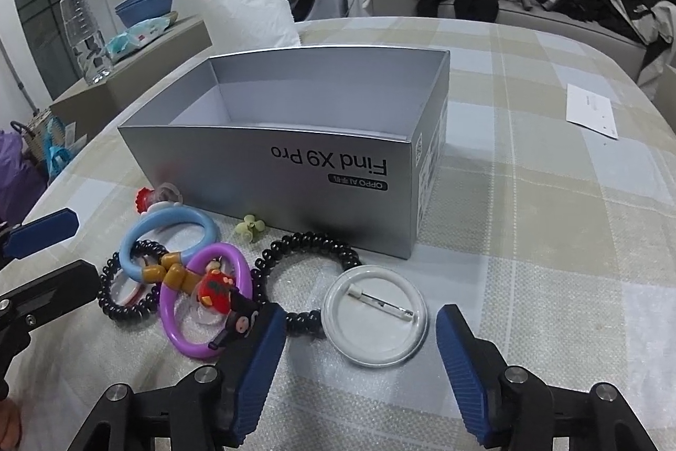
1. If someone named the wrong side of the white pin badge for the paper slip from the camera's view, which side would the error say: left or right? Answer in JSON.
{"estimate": "left"}
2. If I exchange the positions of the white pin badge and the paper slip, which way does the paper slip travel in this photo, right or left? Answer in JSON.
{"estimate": "left"}
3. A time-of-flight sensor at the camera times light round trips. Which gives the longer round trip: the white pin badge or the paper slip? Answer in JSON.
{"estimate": "the paper slip"}
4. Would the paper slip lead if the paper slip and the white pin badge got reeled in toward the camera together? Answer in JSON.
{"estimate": "no"}
